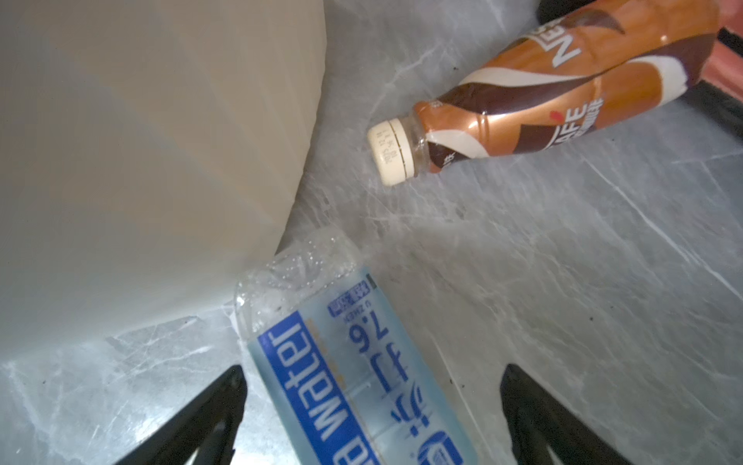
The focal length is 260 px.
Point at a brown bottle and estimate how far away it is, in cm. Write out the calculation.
Pixel: (523, 109)
Endpoints: (527, 34), (569, 139)
Size in the image = sqrt((569 - 527)^2 + (139 - 34)^2) = 113 px
Real size: about 5.3 cm
Depth = focal length * real size / size in the image = 260 * 5.3 / 113 = 12.2 cm
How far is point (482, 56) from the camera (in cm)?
18.2
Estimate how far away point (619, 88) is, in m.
0.12
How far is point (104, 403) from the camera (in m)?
0.14
